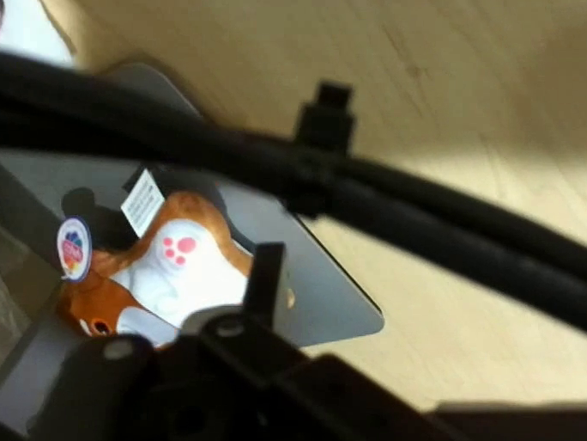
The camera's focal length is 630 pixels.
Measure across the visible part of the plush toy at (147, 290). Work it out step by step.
True span ≈ 10.0 cm
Edges: (88, 333), (229, 231)
Apparent span = √((229 − 88)² + (333 − 231)²) = 174 px
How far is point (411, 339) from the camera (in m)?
0.45
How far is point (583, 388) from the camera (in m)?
0.45
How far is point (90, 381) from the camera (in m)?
0.10
